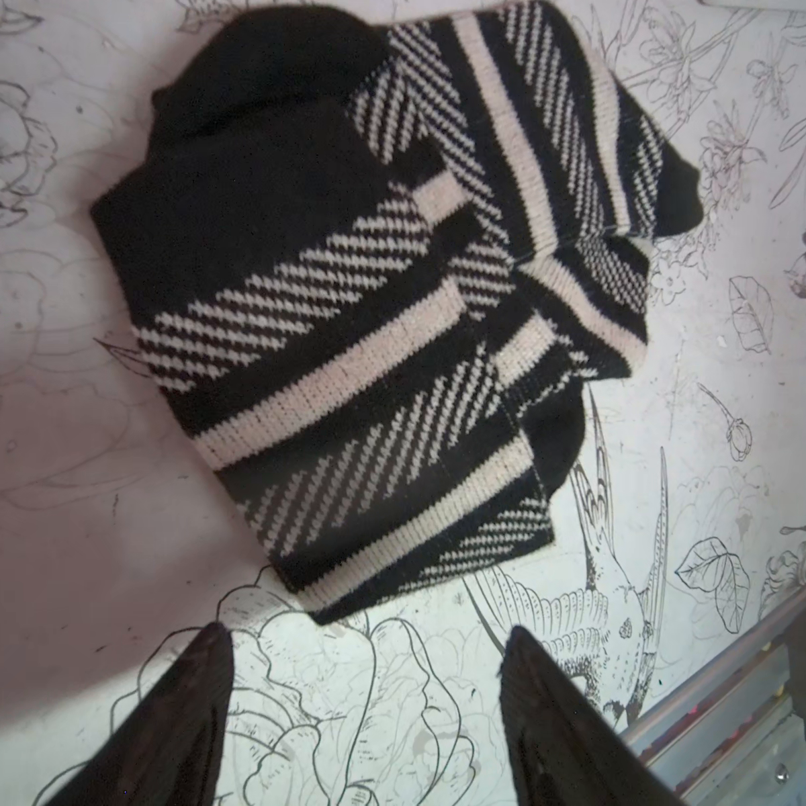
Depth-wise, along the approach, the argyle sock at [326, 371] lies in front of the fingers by 3.7 cm.
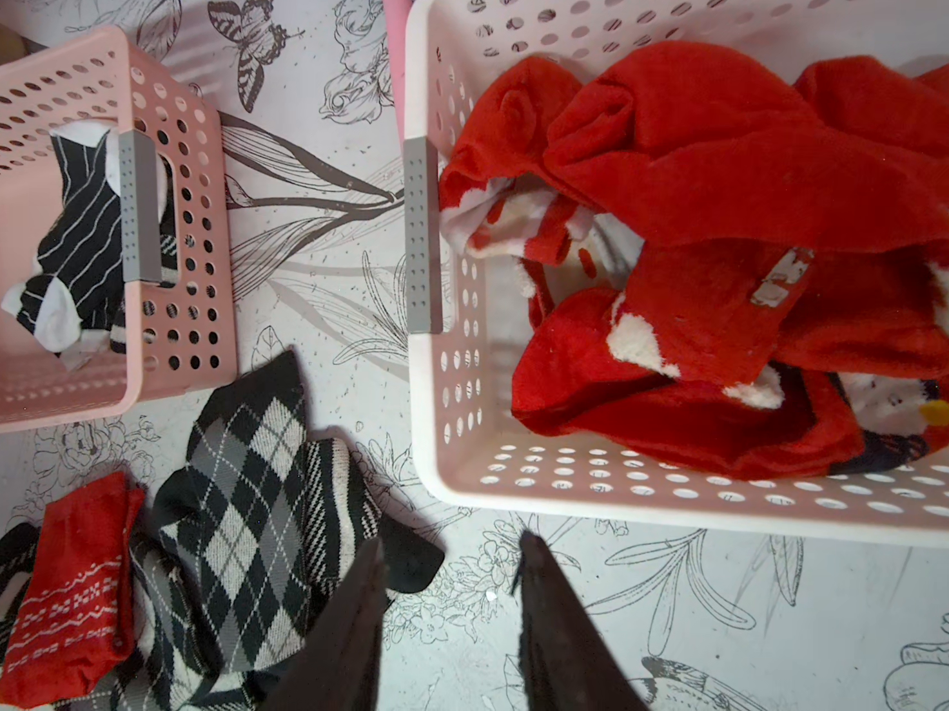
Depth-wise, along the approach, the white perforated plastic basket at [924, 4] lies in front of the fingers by 17.5 cm.
